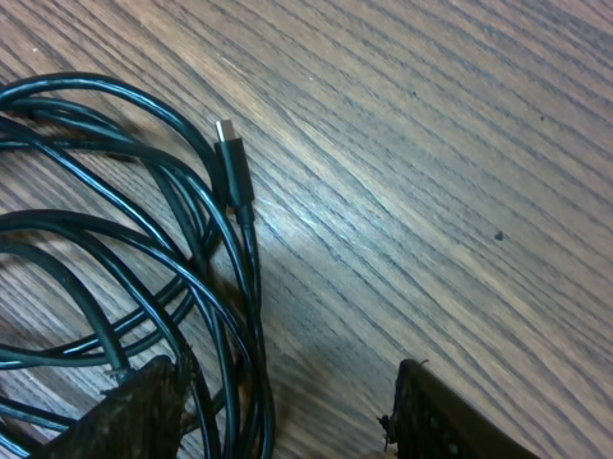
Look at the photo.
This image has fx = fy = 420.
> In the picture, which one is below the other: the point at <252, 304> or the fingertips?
The fingertips
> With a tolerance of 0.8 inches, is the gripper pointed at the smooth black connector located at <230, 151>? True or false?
False
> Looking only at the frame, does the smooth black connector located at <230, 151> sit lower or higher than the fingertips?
Higher
